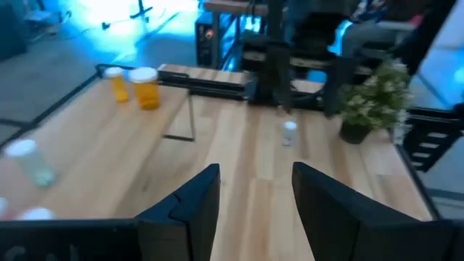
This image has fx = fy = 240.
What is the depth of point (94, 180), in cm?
30.8
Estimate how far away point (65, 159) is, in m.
0.33
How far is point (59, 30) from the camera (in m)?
3.36
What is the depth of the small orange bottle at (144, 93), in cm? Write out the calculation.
Physical size ~ 7.6 cm
Opposite edges: (142, 67), (146, 110)
Size in the image = sqrt((146 - 142)**2 + (110 - 67)**2) = 43 px
Depth = focal length * physical size / size in the image = 240 * 7.6 / 43 = 42.4 cm
